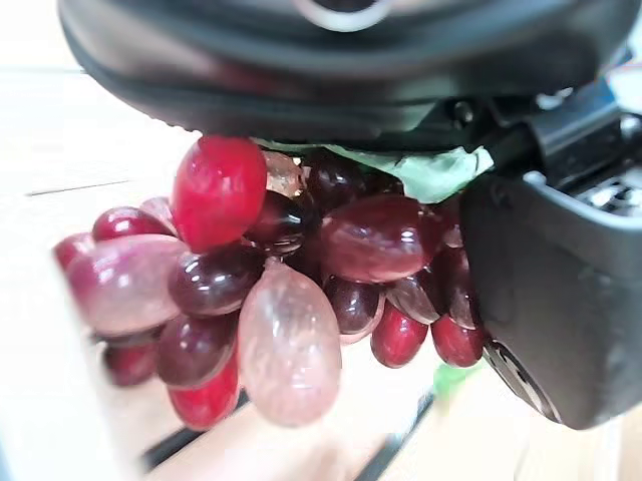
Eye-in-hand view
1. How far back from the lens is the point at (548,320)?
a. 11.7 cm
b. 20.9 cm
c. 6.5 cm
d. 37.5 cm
c.
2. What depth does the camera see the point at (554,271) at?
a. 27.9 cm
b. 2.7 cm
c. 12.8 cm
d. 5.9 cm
d.
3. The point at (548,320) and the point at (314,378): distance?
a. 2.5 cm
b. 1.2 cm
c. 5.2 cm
c.
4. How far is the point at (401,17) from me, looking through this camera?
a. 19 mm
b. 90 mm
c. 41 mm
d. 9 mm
c.
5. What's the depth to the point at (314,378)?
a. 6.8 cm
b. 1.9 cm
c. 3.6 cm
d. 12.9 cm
a.
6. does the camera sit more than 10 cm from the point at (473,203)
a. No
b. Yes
a.
